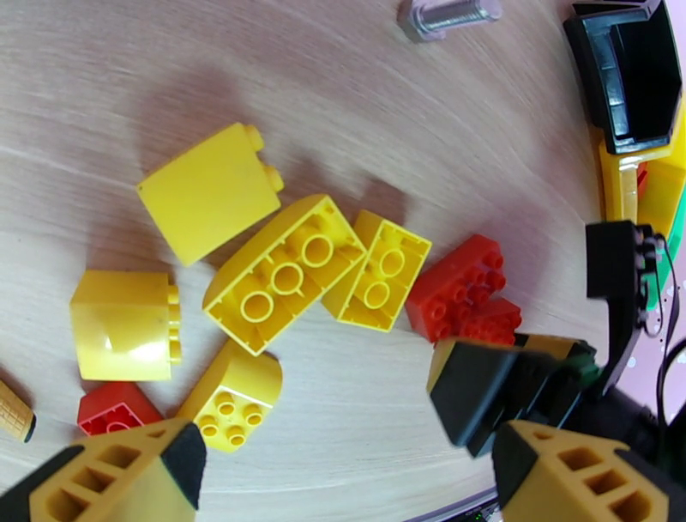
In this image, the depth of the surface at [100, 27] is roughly 8.4 centimeters.
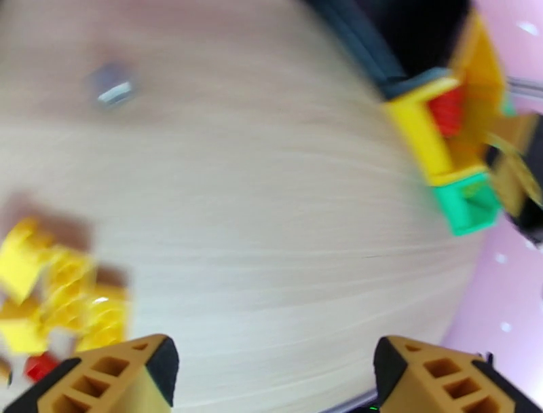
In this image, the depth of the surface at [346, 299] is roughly 29.8 centimeters.
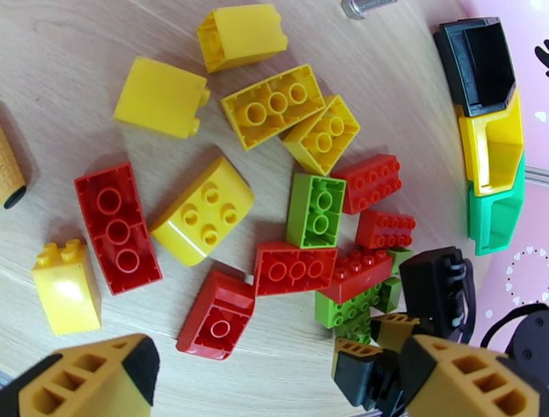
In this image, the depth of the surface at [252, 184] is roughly 18.5 centimeters.
